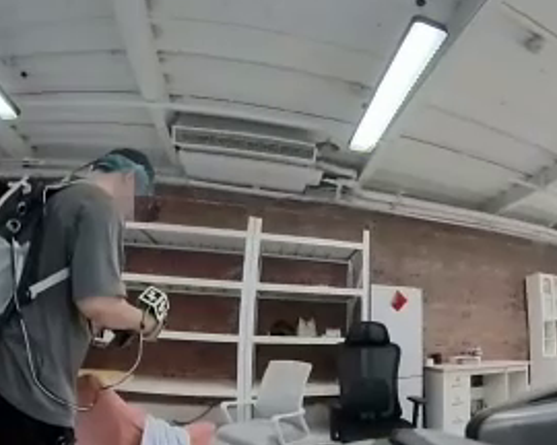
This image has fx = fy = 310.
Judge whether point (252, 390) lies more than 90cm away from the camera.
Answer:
yes
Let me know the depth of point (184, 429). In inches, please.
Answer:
42.8in
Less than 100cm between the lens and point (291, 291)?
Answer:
no
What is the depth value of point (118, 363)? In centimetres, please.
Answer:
239.7cm
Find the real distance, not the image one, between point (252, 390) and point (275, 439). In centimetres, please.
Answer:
52.1cm
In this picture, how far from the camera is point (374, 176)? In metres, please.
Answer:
3.159m
